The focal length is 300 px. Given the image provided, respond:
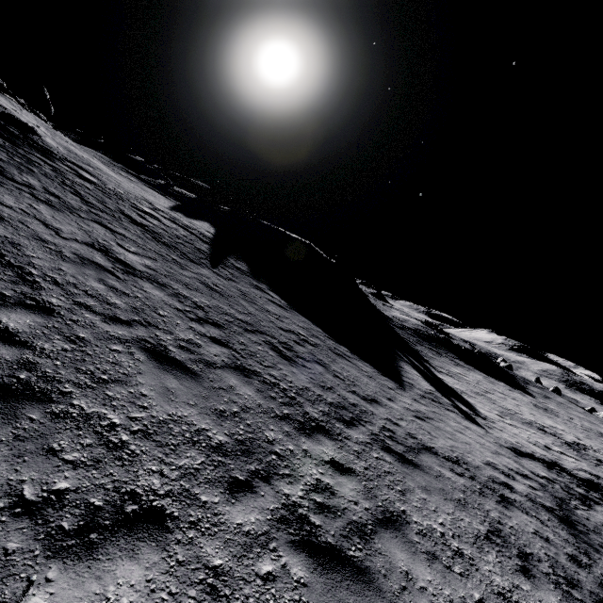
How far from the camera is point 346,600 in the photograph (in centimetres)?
348

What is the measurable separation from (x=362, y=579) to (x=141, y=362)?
467 centimetres

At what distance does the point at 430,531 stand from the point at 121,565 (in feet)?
16.4

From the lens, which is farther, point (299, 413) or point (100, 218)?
point (100, 218)

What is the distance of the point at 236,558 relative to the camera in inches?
130

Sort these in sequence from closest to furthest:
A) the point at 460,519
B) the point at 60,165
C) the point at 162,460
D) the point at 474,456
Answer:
the point at 162,460
the point at 460,519
the point at 474,456
the point at 60,165

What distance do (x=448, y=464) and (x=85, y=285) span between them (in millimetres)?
10306

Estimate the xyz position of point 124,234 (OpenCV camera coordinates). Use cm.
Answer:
(-680, -259, 1161)

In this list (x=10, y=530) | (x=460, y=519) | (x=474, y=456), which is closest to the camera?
(x=10, y=530)

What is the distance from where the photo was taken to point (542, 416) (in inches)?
1060

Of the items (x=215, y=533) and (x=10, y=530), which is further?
(x=215, y=533)

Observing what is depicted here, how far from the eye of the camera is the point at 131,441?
3914 millimetres

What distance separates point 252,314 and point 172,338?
16.0 feet

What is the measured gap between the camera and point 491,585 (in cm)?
488

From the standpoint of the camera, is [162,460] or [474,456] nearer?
[162,460]

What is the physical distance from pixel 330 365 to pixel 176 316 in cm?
574

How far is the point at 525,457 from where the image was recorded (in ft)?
42.4

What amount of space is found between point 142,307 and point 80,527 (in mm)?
5150

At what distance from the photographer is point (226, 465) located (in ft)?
14.4

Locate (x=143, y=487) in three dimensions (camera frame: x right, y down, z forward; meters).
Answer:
(-1.82, 2.14, 3.47)

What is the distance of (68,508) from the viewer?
2.91m

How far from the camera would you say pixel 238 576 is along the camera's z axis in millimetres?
3152

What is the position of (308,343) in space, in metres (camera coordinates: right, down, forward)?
(0.28, 1.68, 12.07)
